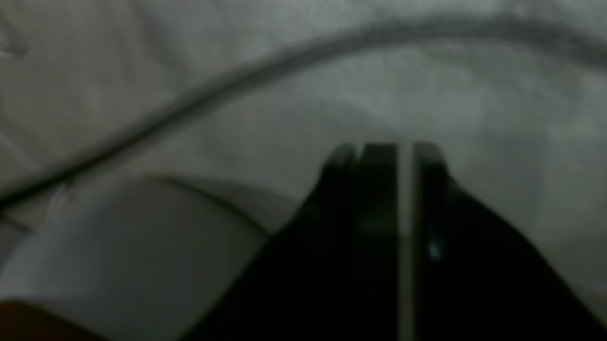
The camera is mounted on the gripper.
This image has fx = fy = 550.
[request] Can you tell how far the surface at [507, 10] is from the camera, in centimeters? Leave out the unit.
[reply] 17.9
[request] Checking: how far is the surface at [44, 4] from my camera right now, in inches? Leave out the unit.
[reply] 11.0
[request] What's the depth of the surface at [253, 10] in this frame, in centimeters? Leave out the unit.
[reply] 22.8
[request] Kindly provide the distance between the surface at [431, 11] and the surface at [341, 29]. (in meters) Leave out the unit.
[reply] 0.037
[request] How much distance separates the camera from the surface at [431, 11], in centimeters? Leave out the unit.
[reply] 19.2
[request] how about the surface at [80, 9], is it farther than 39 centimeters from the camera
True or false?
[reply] False
